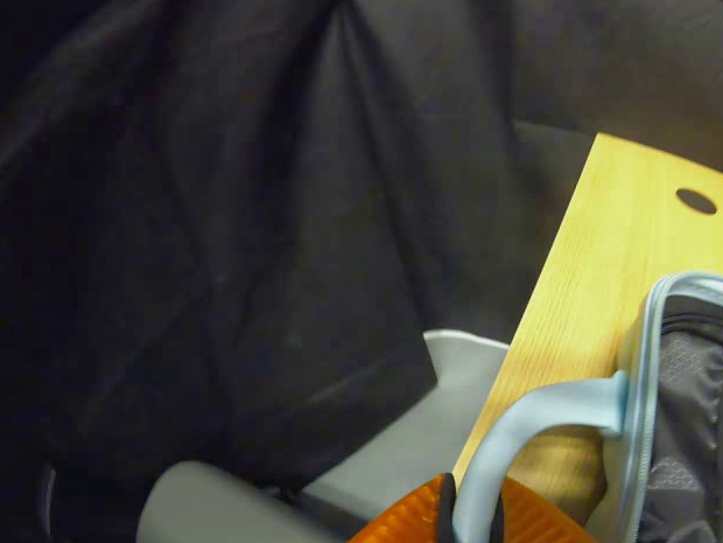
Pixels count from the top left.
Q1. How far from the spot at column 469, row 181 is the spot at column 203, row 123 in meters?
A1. Measured in 3D, the distance from the spot at column 203, row 123 to the spot at column 469, row 181 is 0.450 m.

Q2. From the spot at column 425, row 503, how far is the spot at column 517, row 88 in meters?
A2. From the spot at column 425, row 503 to the spot at column 517, row 88 it is 0.609 m.

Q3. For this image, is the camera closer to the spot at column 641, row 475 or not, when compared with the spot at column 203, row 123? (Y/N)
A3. Y.

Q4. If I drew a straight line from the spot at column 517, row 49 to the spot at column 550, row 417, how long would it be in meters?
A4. The estimated distance from the spot at column 550, row 417 to the spot at column 517, row 49 is 0.571 m.

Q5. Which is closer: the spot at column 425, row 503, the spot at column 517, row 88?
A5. Comparing how far the spot at column 425, row 503 and the spot at column 517, row 88 are from the camera, the nearer is the spot at column 425, row 503.

